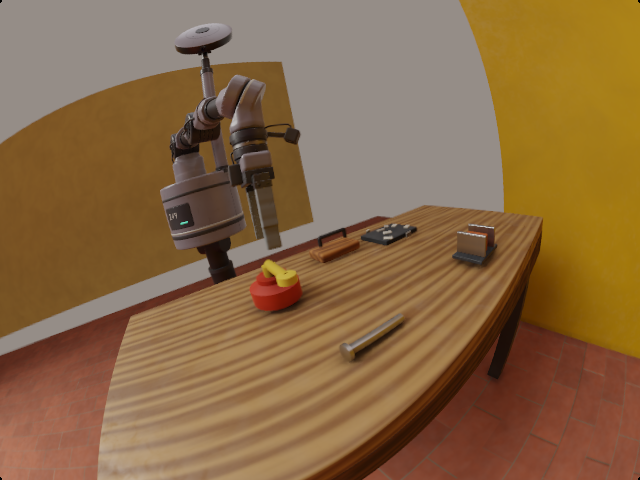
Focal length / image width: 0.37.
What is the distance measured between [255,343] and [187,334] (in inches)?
6.84

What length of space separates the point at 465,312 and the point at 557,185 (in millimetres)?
1146

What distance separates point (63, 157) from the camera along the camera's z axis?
7.320 ft

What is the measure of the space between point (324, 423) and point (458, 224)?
76.5 centimetres

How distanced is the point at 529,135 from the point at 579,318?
1.090m

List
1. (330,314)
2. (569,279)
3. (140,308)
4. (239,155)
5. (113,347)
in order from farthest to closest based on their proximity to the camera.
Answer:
(140,308) → (113,347) → (569,279) → (330,314) → (239,155)

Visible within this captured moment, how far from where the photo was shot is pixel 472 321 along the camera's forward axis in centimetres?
31.1

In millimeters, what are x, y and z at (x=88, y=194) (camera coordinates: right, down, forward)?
(-3920, -770, 2661)

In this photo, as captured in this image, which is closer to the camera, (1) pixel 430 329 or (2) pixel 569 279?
(1) pixel 430 329

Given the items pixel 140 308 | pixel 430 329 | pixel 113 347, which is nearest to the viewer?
pixel 430 329

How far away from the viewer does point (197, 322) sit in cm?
46.7

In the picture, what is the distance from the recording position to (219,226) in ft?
2.817

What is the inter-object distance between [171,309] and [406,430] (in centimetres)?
60.2

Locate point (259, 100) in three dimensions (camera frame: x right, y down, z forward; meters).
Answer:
(-0.106, -0.246, 0.364)

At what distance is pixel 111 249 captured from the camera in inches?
119.47

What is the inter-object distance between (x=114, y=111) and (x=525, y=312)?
5.770 metres

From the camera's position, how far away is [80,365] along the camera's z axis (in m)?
1.261

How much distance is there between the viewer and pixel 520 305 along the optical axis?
704mm

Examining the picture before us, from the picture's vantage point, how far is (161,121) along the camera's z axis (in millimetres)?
3163

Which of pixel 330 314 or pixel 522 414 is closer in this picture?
pixel 330 314

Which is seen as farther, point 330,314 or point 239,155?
point 330,314

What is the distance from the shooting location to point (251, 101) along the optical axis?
0.343 m

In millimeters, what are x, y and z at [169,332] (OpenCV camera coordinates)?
(-336, 206, 435)
